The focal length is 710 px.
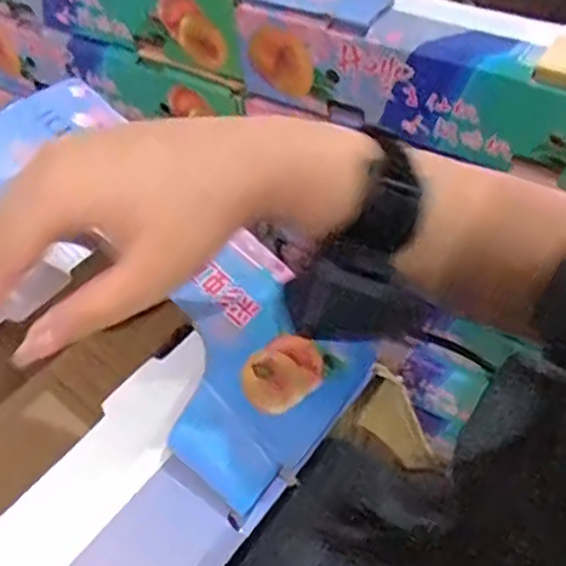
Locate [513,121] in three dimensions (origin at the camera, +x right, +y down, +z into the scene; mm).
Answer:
(182, -127, 552)

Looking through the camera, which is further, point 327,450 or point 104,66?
point 104,66

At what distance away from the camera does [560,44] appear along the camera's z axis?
1.793ft

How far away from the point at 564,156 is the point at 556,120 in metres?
0.035

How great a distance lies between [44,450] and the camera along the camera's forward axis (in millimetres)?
427

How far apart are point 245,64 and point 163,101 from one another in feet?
0.460

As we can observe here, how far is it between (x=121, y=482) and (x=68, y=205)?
0.464 ft

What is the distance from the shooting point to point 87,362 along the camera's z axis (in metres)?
0.454

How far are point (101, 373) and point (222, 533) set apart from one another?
0.479ft

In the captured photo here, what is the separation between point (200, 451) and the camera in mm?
365

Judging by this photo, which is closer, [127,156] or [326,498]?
[127,156]

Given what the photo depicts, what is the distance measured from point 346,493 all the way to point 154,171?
21.7cm

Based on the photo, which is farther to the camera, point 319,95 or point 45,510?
point 319,95

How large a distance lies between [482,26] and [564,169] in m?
0.148

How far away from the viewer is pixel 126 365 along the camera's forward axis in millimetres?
462

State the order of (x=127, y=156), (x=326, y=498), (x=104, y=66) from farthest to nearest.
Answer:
(x=104, y=66)
(x=326, y=498)
(x=127, y=156)

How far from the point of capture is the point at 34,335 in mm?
311

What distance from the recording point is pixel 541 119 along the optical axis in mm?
538

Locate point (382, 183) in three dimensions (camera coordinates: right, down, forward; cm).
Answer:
(4.6, -4.6, 33.0)

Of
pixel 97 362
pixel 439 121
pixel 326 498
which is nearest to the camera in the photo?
pixel 326 498

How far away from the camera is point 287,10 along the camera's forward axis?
0.604m

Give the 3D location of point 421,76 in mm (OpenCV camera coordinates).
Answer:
(112, -166, 568)

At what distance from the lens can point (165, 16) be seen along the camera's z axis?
2.290 feet
